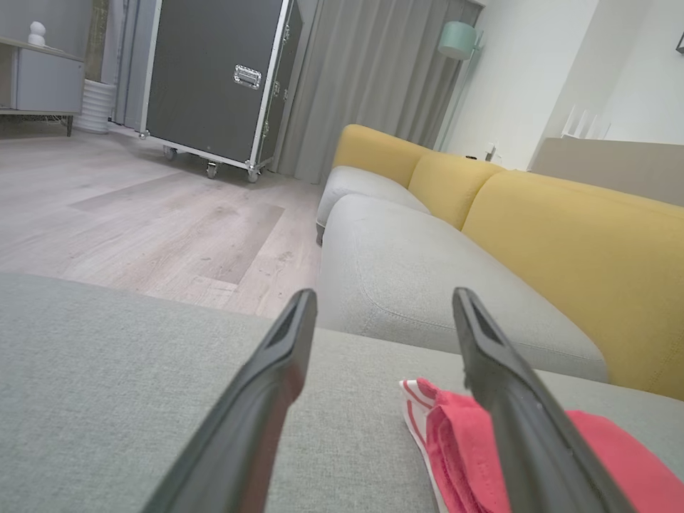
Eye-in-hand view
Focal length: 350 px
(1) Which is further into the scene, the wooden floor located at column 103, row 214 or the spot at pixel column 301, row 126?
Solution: spot at pixel column 301, row 126
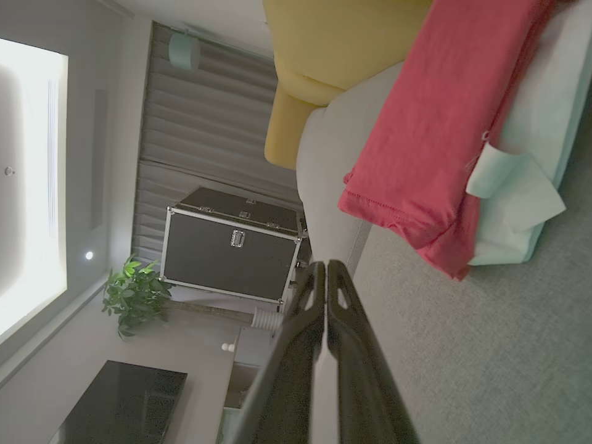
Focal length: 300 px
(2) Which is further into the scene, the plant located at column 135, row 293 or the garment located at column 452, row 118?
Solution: plant
